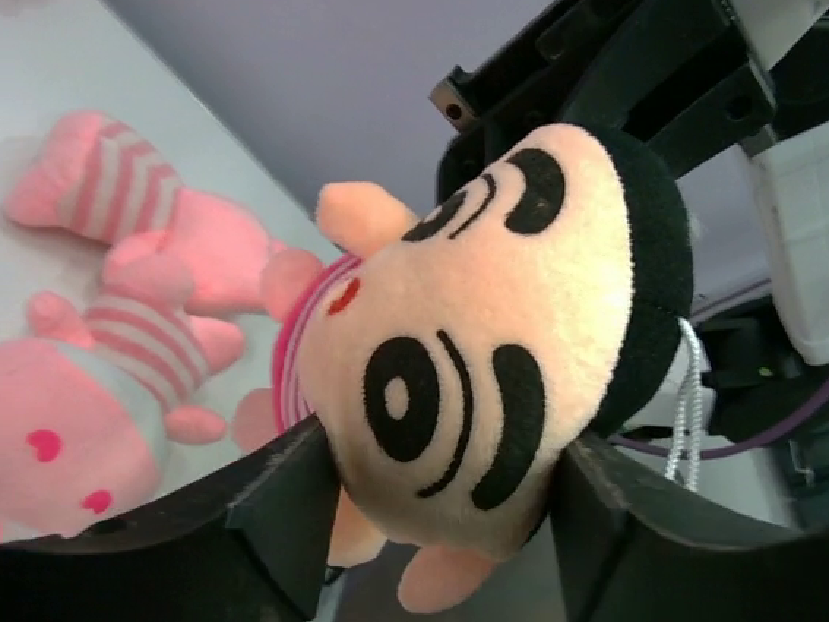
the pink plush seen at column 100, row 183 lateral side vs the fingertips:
Left.
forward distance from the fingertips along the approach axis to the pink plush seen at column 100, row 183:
9.5 inches.
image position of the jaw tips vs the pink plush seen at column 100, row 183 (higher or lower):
Lower.
